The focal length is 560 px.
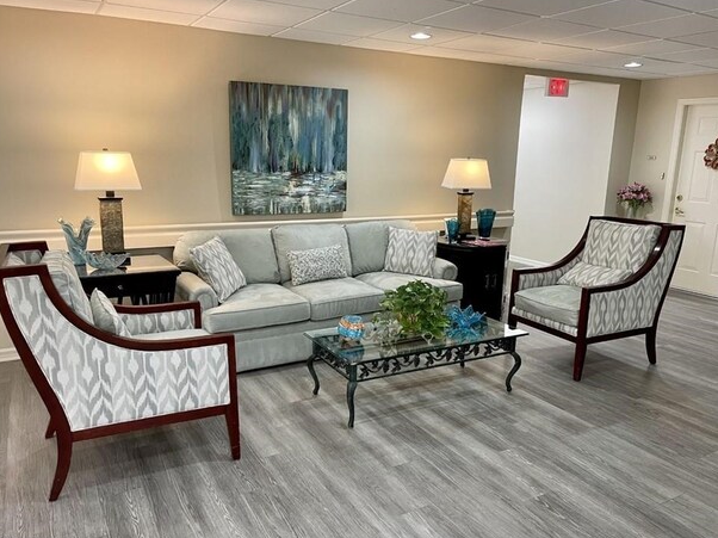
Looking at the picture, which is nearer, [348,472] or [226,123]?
[348,472]

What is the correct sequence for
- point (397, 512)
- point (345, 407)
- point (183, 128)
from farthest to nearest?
point (183, 128) > point (345, 407) > point (397, 512)

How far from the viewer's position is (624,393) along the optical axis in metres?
3.56

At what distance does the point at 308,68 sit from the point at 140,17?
1.32 metres

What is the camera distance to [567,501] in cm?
240

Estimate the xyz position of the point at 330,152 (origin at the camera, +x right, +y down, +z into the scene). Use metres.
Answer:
(-0.24, -0.99, 4.80)

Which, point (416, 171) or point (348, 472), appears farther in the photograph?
point (416, 171)

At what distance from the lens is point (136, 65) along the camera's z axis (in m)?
4.00

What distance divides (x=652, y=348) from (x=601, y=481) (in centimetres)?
187

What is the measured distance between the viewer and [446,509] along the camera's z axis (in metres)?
2.32

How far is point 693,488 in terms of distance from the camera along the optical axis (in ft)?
8.29

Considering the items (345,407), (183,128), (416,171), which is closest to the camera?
(345,407)

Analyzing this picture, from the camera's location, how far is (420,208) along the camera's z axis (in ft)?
17.9

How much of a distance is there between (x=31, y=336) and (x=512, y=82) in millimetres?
4990

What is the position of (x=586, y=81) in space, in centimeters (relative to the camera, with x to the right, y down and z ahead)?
(262, -216, 652)

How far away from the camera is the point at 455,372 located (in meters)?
3.83

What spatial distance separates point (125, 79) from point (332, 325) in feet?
7.40

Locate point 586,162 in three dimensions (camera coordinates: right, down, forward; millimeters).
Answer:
(2824, -1318, 7024)

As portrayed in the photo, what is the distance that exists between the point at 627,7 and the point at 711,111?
3516 mm

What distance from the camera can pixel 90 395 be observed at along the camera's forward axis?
2346mm

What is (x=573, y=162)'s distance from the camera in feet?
23.5

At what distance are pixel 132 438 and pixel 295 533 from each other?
3.76 ft

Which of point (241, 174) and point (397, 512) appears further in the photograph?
point (241, 174)
